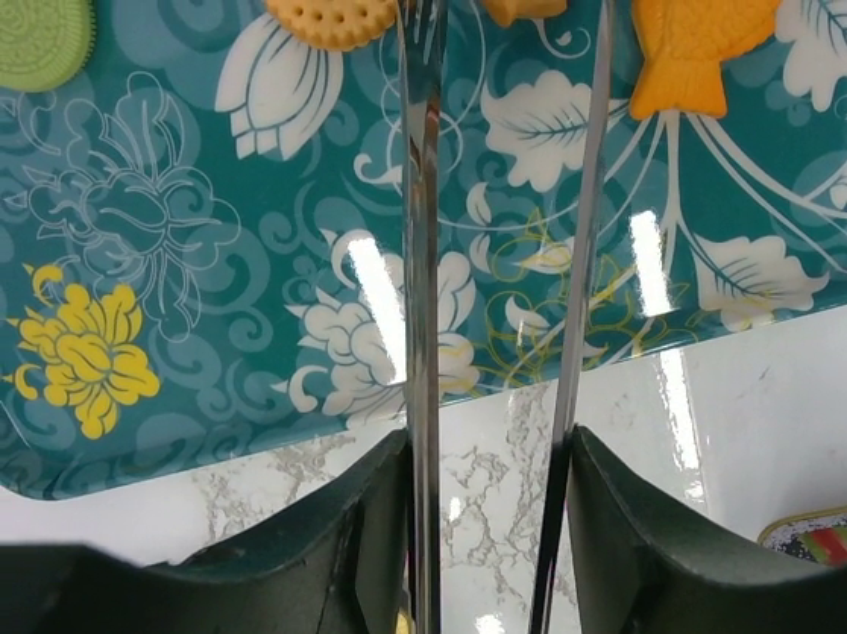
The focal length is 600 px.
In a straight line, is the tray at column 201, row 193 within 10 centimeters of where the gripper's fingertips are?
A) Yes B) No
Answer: B
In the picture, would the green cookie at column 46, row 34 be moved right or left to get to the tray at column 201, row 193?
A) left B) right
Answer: B
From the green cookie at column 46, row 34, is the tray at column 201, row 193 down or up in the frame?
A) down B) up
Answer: A
